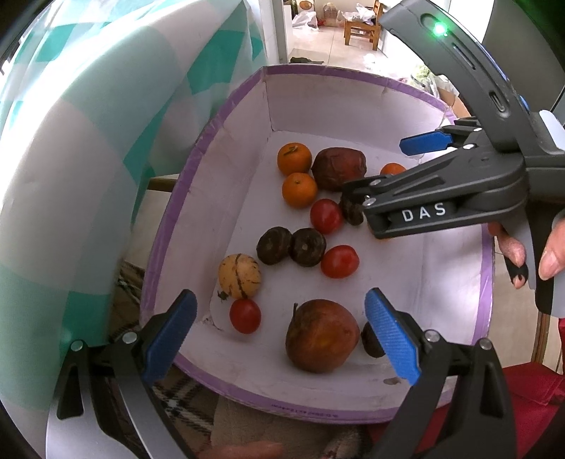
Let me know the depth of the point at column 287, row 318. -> 21.6 cm
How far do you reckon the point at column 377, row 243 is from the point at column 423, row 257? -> 6.5 cm
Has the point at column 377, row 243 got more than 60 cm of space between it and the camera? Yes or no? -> no
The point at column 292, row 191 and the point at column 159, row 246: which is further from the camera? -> the point at column 292, row 191
